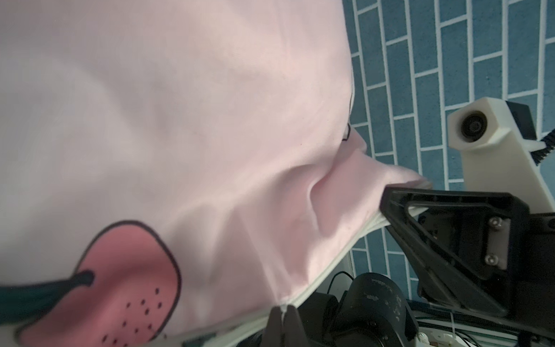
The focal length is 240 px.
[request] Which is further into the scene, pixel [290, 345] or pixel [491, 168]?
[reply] Pixel [491, 168].
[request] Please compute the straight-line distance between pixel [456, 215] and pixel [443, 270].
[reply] 3.9 centimeters.
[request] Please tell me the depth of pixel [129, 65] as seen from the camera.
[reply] 6.2 centimeters.
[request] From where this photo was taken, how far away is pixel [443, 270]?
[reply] 12.8 centimeters.
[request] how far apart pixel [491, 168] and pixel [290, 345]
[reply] 18.2 centimeters.
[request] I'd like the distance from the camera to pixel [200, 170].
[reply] 8.7 centimeters.
